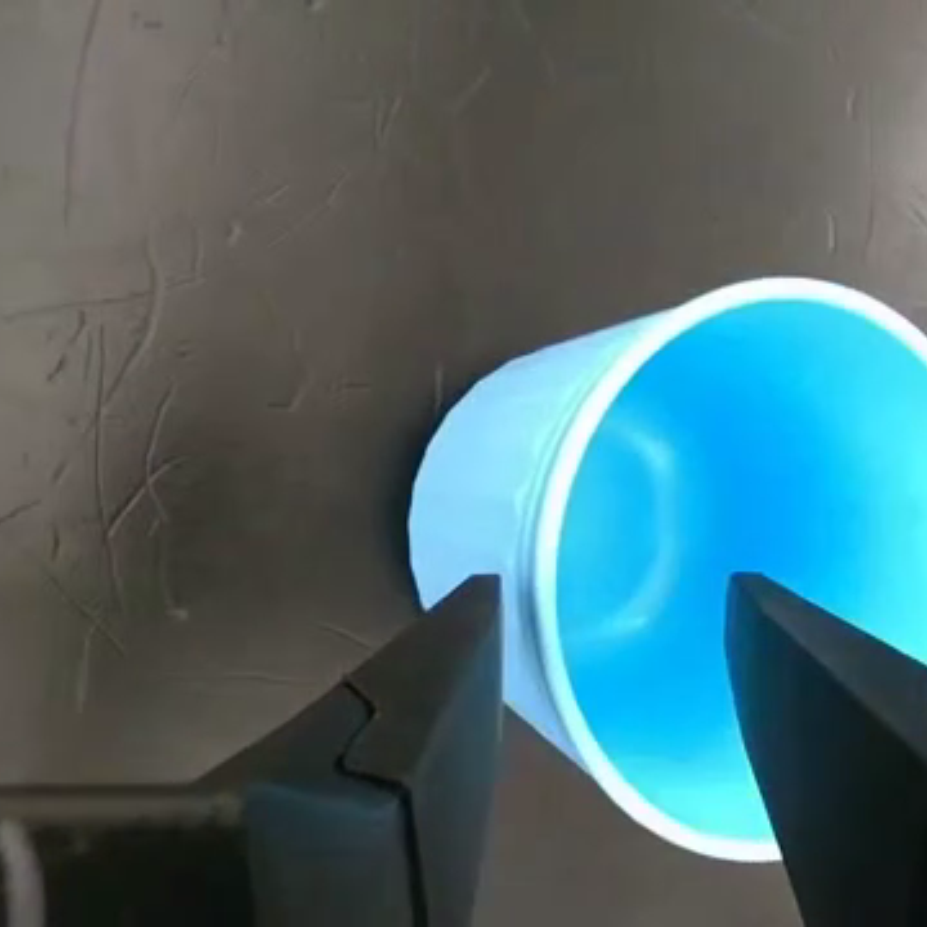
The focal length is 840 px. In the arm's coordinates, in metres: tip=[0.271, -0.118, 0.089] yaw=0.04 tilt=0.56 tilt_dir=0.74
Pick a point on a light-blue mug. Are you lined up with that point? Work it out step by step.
Light-blue mug: pixel (745, 436)
Where the gripper would land: (426, 560)
Gap right in the picture ~ 0.060 m
Gap up in the picture ~ 0.027 m
Picture right, in the arm's axes = (cos(yaw), sin(yaw)) = (cos(0.04), sin(0.04)) = (0.999, 0.040)
Picture up, in the arm's axes = (-sin(yaw), cos(yaw)) = (-0.040, 0.999)
Move = gap right * picture right + gap up * picture up = 0.060 * (0.999, 0.040) + 0.027 * (-0.040, 0.999) = (0.059, 0.029) m
New position = tip + move = (0.271, -0.118) + (0.059, 0.029) = (0.330, -0.089) m
Distance to move = sqrt(0.059**2 + 0.029**2) = 0.066 m
Lined up (within 0.02 m)? 0.066 >= 0.02, so no
